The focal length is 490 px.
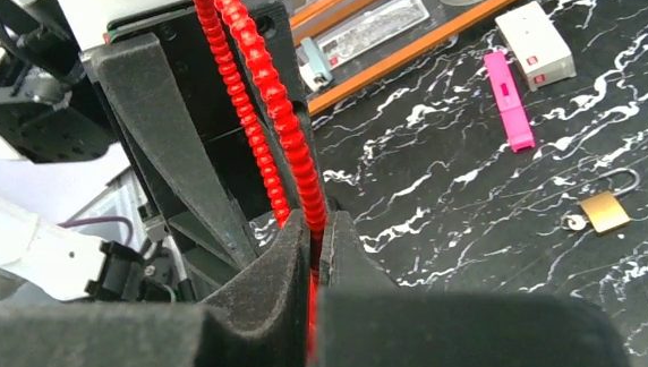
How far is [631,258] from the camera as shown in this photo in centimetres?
44.0

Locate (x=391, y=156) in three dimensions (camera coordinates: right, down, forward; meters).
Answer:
(0.088, -0.035, 0.631)

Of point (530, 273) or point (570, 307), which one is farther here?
point (530, 273)

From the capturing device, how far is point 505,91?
0.583 meters

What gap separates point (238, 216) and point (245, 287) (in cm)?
8.6

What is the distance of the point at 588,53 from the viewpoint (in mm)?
570

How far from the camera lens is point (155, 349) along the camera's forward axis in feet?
0.106

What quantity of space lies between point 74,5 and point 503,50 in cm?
57.5

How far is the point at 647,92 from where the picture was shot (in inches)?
20.10

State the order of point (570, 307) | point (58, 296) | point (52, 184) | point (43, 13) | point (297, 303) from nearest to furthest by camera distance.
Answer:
point (570, 307), point (297, 303), point (43, 13), point (58, 296), point (52, 184)

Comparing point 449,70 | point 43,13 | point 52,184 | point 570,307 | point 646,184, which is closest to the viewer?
point 570,307

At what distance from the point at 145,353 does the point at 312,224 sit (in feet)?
0.322

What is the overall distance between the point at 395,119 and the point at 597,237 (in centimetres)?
29.2

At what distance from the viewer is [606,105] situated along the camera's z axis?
1.723 ft

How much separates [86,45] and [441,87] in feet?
1.780

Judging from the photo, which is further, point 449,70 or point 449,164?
point 449,70

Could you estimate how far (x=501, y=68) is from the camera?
60.7 centimetres

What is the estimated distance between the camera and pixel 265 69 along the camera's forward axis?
0.368 feet

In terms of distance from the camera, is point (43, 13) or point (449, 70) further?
point (449, 70)

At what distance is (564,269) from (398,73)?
14.29 inches

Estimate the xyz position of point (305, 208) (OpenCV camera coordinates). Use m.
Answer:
(-0.005, 0.006, 0.128)

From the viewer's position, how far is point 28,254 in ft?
1.632

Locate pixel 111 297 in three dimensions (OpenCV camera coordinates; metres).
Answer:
(-0.236, 0.126, 0.562)
